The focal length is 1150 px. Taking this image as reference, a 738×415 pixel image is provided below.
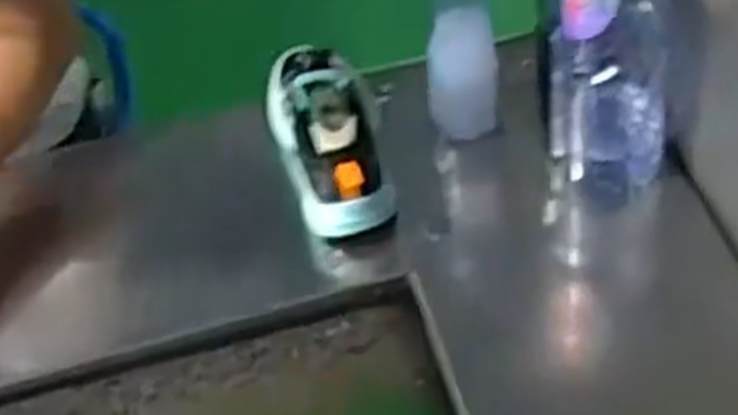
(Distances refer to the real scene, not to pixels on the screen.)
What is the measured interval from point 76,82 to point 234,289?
35.5 cm

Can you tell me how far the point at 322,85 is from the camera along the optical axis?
0.917m

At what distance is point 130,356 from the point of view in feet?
2.967

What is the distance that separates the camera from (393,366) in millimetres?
867

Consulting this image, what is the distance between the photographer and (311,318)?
2.962 ft

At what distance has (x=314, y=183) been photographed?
90.8 centimetres

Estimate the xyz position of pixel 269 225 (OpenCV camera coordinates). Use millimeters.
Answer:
(-87, 15, 1025)

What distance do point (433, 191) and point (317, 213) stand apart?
0.162 m

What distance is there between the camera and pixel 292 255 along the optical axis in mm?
1027

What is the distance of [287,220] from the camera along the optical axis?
1.023m

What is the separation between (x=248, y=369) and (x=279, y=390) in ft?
0.097

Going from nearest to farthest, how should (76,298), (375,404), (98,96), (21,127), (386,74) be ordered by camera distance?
(375,404), (21,127), (386,74), (76,298), (98,96)

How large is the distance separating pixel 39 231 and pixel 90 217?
41 millimetres

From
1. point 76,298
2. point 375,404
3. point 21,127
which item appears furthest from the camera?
point 76,298

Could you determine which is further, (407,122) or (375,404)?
(407,122)

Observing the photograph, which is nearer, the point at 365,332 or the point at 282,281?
the point at 365,332

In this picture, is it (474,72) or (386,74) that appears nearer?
(474,72)

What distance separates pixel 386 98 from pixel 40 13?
303mm

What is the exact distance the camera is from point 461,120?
956 mm

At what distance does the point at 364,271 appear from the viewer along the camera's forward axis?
95.1 centimetres

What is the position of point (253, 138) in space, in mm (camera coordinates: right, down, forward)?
(-100, -60, 1009)

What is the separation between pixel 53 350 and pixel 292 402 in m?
0.383

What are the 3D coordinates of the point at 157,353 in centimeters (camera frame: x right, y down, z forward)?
(-16.2, 11.1, 90.9)
